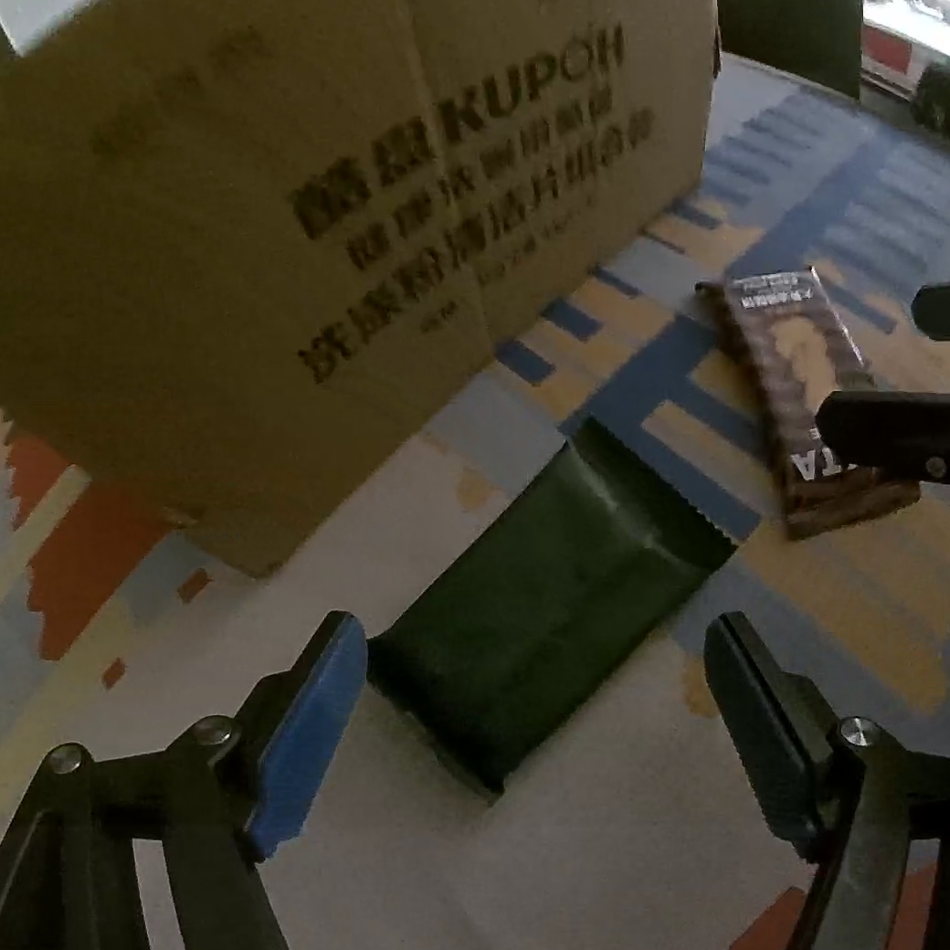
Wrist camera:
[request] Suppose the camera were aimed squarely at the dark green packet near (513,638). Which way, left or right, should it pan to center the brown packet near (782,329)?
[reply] right
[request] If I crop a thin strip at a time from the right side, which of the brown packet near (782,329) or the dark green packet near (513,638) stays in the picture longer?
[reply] the dark green packet
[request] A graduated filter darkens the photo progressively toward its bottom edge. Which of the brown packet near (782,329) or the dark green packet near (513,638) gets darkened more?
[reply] the dark green packet
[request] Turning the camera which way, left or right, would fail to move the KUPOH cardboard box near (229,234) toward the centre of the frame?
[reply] right
